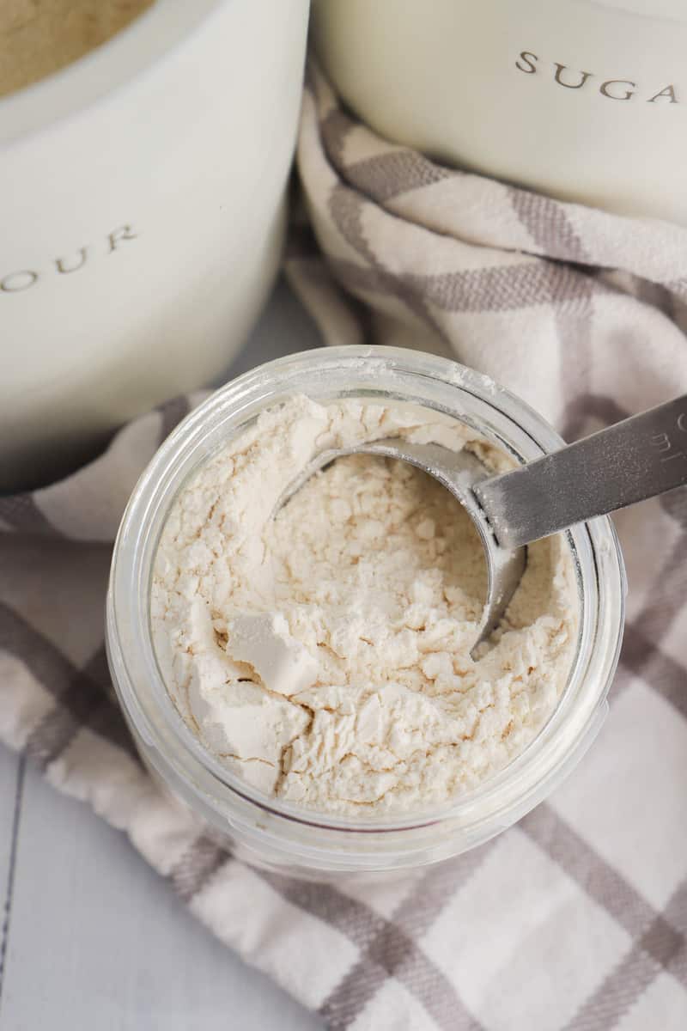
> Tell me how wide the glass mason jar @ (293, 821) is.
0.093 metres
